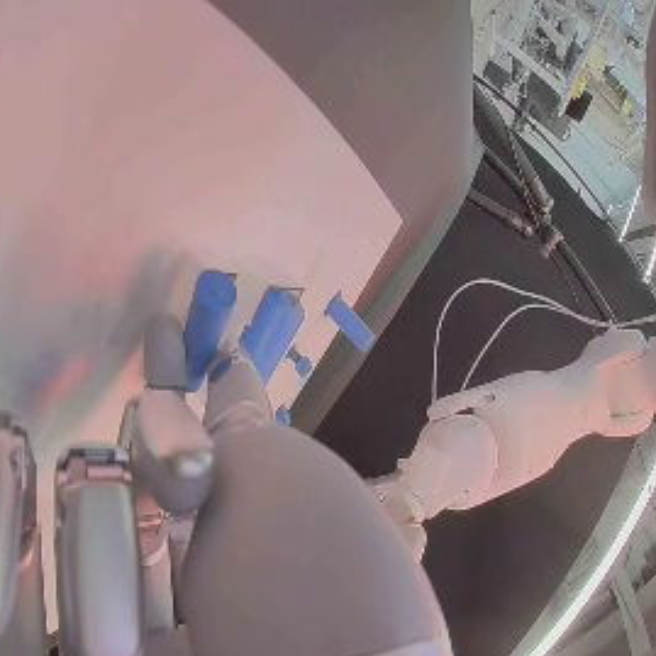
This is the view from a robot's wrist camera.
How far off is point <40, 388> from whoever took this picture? ~0.083 m
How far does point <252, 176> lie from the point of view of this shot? ~0.133 m
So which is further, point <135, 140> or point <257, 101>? point <257, 101>
